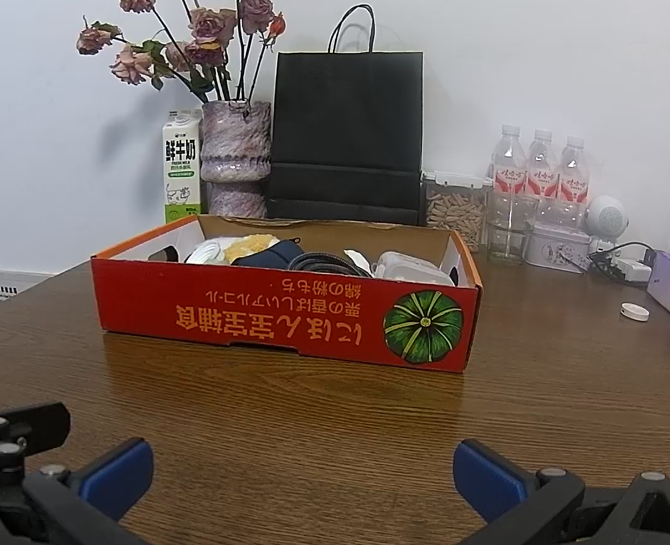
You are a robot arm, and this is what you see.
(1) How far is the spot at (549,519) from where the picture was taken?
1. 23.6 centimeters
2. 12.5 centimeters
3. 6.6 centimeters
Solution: 3.
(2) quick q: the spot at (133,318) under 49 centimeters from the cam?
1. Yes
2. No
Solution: 1.
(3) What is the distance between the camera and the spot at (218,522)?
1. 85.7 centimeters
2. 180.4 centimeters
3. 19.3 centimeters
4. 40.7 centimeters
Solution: 3.
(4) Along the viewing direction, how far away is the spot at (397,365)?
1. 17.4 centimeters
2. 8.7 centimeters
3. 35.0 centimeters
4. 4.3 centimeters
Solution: 3.
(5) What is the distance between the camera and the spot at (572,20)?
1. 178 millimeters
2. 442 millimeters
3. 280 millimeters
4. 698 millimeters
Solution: 4.
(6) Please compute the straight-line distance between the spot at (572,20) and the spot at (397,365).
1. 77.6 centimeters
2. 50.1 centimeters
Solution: 1.
